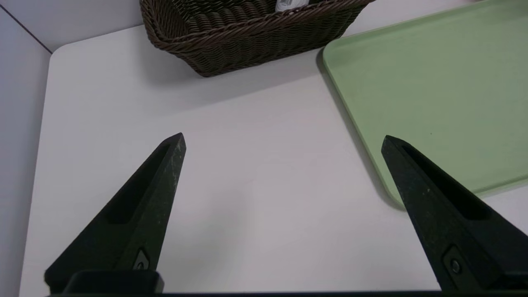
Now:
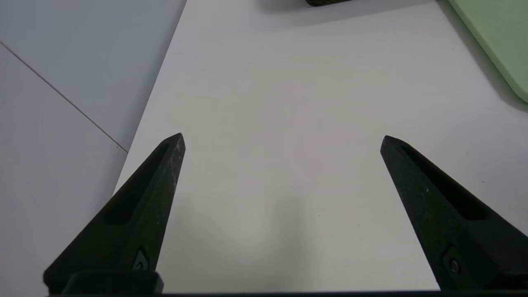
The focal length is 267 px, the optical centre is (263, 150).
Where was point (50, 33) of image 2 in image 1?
out of view
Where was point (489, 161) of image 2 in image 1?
[372, 265]
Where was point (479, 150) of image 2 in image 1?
[365, 254]
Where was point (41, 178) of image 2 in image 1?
out of view
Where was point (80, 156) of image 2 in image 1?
out of view
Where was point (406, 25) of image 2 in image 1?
[296, 104]
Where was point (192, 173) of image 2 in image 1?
out of view
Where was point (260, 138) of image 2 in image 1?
[172, 269]
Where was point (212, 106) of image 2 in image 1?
hidden
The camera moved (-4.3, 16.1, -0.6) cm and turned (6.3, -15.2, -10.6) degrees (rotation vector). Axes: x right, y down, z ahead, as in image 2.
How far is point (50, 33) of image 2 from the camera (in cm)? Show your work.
Same point in image 1: out of view, so can't triangulate
Depth by eye ~ 26.0 cm
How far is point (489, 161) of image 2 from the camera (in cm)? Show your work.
Same point in image 1: (372, 265)
Lens distortion: small
Without the rotation = (372, 265) rotated by (-6.3, 15.2, 10.6) degrees = (445, 354)
Parallax in y = 354 - 161 = 193 px
Pixels from centre = 354 - 150 = 204 px
Depth = (focal length * move down - pixels from centre * move ahead) / parallax = (267 * 16.1 - 204 * (-0.6)) / 193 = (4298.7 - (-122.4)) / 193 = 4421.1 / 193 = 22.9 cm
